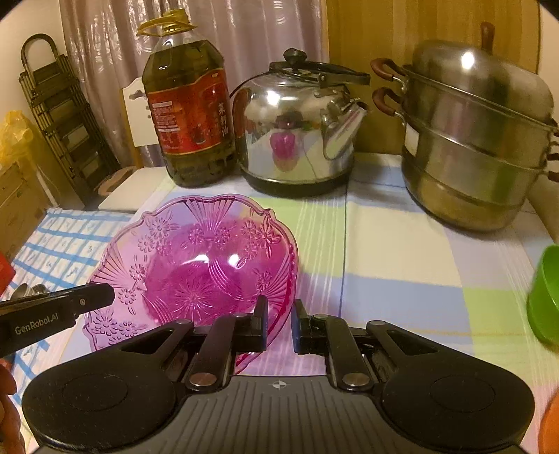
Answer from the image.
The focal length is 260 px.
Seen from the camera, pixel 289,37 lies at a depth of 41.3 inches.
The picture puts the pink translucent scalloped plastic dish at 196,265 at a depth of 8.7 inches.
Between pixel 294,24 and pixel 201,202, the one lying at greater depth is pixel 294,24.
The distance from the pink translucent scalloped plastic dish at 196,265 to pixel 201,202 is 2.2 inches.
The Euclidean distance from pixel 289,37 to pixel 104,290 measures 55.9 inches.
